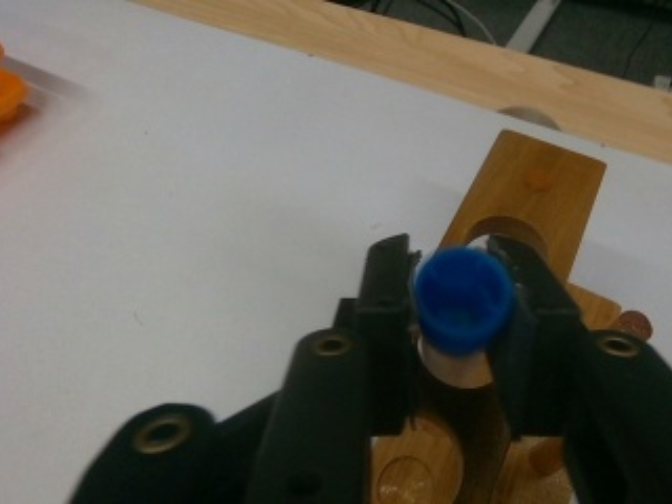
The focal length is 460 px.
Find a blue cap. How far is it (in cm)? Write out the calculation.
Location: (463, 280)
Edge pixels: (464, 248), (464, 353)
Apparent size = 353 − 248 = 105 px
Real size ≈ 2.0 cm
Distance from the camera = focal length × real size ÷ apparent size = 460 × 2.0 ÷ 105 = 8.8 cm
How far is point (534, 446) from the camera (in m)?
0.161
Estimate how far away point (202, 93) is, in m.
0.292
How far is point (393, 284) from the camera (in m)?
0.084
